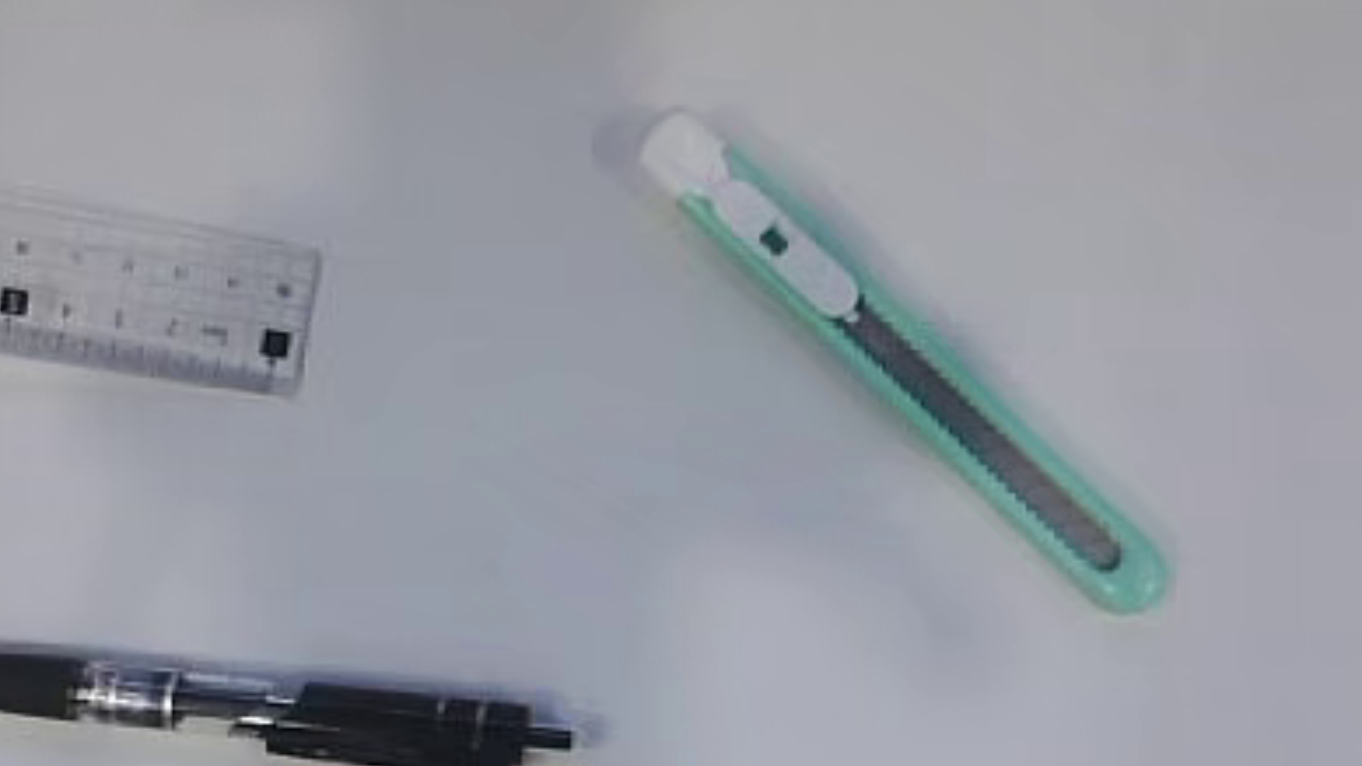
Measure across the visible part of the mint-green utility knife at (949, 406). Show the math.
True size: about 12.8 cm
Opposite edges: (656, 126), (1155, 603)
Size in pixels = sqrt((1155 - 656)^2 + (603 - 126)^2) = 690 px
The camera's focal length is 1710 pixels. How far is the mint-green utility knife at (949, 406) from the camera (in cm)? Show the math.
Distance from the camera = focal length * true size / size in pixels = 1710 * 12.8 / 690 = 31.7 cm
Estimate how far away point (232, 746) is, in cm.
32.9
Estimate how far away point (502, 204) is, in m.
0.336
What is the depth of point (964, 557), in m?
0.326
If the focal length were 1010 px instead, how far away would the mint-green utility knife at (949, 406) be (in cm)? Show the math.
Distance from the camera = focal length * true size / size in pixels = 1010 * 12.8 / 690 = 18.7 cm
